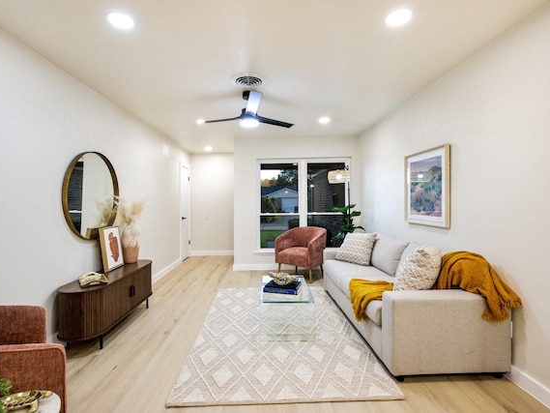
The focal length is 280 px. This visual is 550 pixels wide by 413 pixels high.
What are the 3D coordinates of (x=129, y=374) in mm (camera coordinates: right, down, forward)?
(-1138, 1308, 2123)

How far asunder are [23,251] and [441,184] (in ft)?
12.4

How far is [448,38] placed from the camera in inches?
85.3

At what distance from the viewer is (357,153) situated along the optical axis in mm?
5324

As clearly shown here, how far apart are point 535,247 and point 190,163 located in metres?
6.33

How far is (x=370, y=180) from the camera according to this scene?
4.82m

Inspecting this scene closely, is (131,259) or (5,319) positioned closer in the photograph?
(5,319)

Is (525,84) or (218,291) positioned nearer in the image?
(525,84)

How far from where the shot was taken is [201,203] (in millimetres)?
6854

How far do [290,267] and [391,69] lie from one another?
380 centimetres

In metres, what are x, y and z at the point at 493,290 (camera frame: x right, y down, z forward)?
(1.58, 0.61, 2.08)

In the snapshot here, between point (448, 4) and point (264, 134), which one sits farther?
point (264, 134)

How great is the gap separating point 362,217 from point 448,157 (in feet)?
8.39

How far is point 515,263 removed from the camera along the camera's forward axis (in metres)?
2.07

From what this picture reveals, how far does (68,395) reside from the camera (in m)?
1.88

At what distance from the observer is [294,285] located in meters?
2.78

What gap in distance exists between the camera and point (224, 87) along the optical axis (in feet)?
9.69

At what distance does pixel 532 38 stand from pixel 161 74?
292 cm

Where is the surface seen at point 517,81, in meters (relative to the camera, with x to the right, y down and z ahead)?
(1.74, -0.90, 2.06)

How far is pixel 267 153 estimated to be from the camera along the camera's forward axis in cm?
532

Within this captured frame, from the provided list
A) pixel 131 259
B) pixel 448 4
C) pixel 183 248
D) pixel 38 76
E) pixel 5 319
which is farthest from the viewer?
pixel 183 248

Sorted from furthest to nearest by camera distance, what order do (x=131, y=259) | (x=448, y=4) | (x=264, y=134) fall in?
(x=264, y=134) → (x=131, y=259) → (x=448, y=4)

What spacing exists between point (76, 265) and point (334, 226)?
404 centimetres
